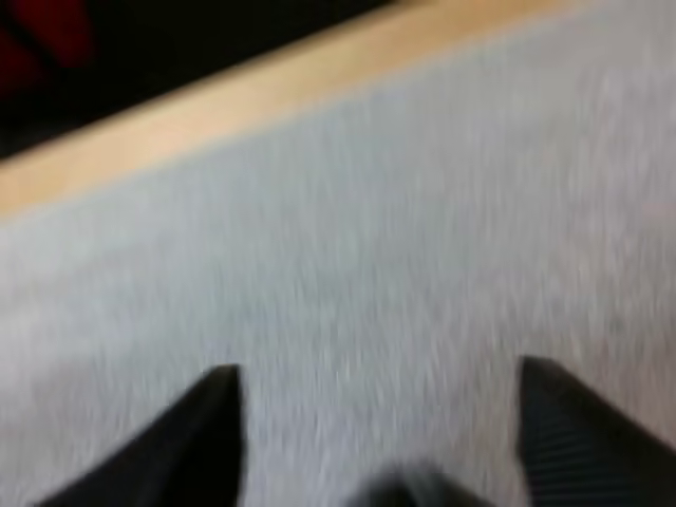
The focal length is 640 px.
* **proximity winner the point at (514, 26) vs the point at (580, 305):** the point at (580, 305)
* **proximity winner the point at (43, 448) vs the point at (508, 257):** the point at (508, 257)
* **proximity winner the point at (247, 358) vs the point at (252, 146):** the point at (247, 358)
